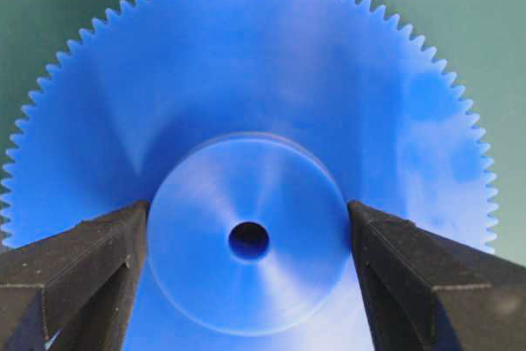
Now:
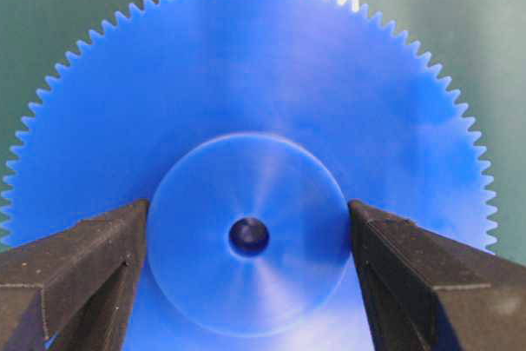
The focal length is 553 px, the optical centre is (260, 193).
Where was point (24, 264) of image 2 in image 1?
on the gripper
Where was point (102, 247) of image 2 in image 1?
on the gripper
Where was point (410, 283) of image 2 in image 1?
on the gripper
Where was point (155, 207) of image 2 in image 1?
moved
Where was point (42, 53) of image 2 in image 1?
out of view
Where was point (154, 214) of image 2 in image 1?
moved
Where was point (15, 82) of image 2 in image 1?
out of view
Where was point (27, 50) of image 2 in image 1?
out of view
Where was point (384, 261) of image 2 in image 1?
on the gripper
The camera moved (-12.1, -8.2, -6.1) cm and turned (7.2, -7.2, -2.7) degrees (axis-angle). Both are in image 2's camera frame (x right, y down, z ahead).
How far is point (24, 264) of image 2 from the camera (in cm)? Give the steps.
In image 1: it moves with the camera, so can't triangulate
Depth by eye ≈ 10.9 cm
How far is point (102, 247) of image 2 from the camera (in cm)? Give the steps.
In image 1: it moves with the camera, so can't triangulate
Depth by eye ≈ 12.7 cm
